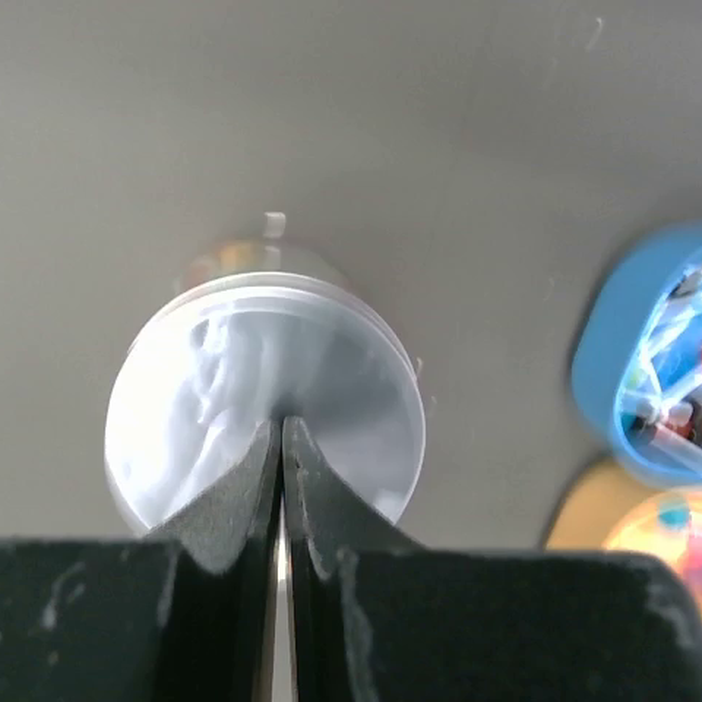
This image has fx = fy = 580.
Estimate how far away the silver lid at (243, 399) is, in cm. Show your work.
True size ~ 7.8 cm
Endpoints: (110, 406), (417, 392)
Size in the image = sqrt((417 - 110)**2 + (406 - 392)**2) = 307 px
Depth = focal length * true size / size in the image = 580 * 7.8 / 307 = 14.7 cm
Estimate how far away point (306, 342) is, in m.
0.14
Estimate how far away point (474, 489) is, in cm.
28.0
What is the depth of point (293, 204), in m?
0.23
